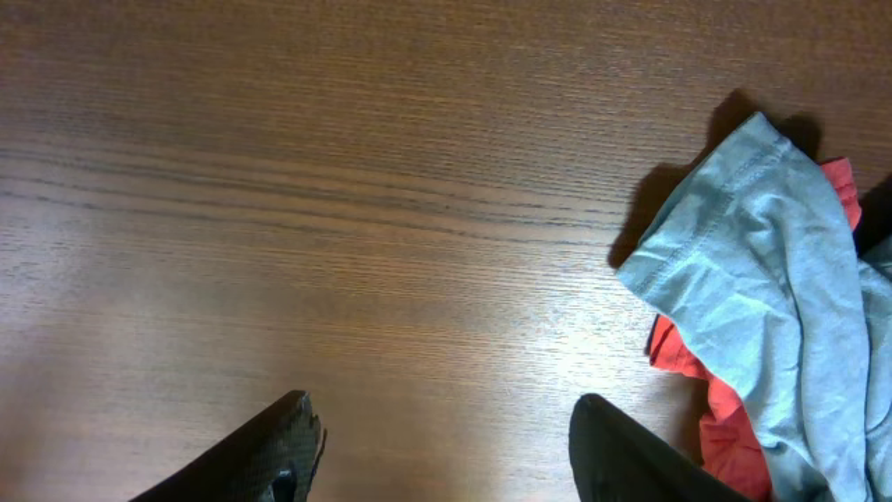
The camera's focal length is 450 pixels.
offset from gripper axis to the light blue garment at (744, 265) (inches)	right by 5.6, down by 0.9
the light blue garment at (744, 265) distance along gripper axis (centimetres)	11.9
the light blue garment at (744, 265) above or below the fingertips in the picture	above
